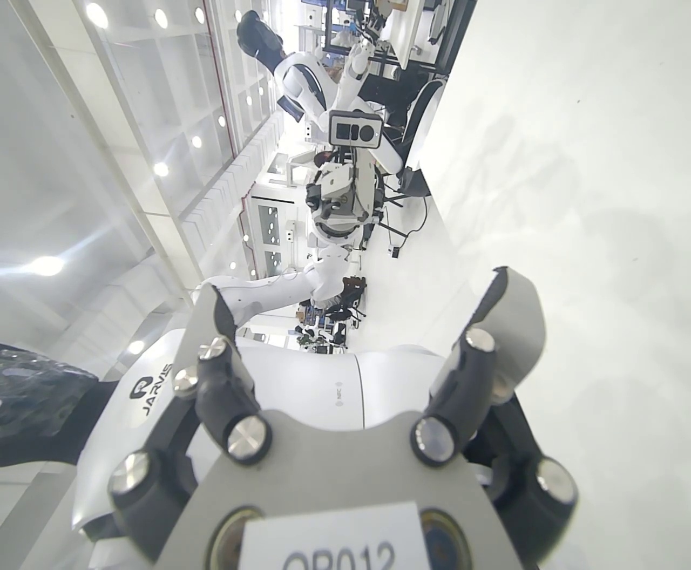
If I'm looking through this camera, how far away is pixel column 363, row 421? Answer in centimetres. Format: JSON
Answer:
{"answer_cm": 38.8}
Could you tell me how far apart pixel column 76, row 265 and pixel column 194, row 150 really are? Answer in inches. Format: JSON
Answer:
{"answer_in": 114.5}
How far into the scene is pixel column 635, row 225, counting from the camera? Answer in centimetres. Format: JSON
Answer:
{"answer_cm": 15.2}
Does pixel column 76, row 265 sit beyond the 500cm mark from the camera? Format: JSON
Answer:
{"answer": false}
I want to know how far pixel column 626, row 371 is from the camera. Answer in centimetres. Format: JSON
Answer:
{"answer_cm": 14.7}
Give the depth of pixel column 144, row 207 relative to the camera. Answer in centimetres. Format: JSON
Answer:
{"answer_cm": 390.6}
